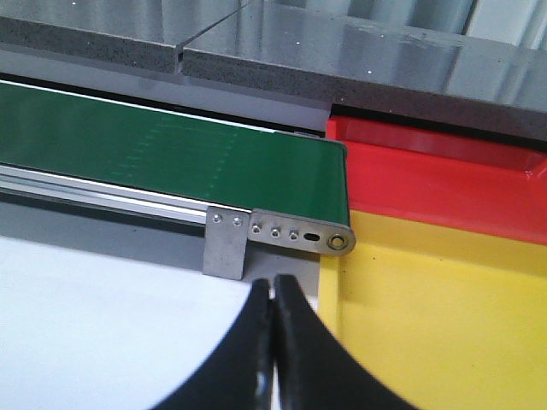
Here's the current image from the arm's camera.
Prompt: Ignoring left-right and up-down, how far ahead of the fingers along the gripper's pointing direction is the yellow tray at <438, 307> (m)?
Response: 0.201

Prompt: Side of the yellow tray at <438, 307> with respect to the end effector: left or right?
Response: right

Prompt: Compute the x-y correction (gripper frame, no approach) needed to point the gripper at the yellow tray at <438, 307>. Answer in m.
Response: 0.135 to the right, 0.141 down

